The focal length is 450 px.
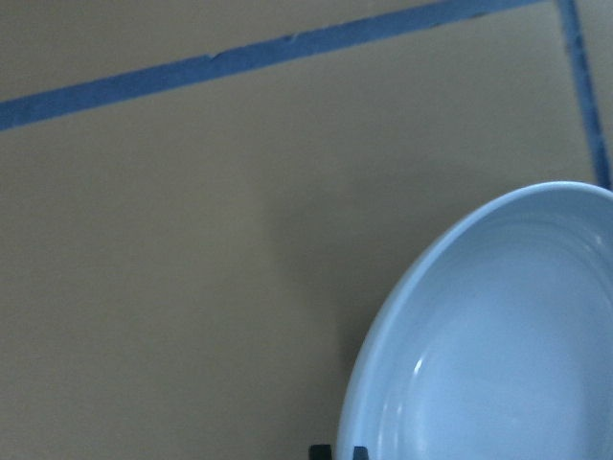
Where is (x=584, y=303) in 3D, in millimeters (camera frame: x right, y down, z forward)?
(133, 34, 213)

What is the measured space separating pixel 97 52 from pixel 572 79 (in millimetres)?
227

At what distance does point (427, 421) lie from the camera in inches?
7.41

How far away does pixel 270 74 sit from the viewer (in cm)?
19.1

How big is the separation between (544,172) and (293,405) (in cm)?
16.9

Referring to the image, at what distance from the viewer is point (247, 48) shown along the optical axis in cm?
18.9

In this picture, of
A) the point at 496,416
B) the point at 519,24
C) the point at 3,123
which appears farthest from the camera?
the point at 519,24

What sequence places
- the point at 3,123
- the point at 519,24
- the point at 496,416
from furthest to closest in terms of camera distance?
the point at 519,24 → the point at 496,416 → the point at 3,123

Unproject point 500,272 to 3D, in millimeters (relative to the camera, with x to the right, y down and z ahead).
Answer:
(86, 18, 199)

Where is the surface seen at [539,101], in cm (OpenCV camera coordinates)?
(11.8, -6.7, 22.5)

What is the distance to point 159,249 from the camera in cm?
18.1

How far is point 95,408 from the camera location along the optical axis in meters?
0.176

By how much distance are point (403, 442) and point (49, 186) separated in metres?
0.174

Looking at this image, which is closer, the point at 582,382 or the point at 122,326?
the point at 122,326

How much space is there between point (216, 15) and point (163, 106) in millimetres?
45

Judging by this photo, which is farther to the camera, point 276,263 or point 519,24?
point 519,24

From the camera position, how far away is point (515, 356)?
20.5cm

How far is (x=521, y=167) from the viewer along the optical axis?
22.4 cm

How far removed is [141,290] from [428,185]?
135 mm

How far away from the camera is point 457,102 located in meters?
0.212

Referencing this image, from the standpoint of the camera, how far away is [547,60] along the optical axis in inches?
8.89

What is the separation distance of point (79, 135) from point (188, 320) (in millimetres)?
85

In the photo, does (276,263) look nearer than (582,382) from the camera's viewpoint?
Yes
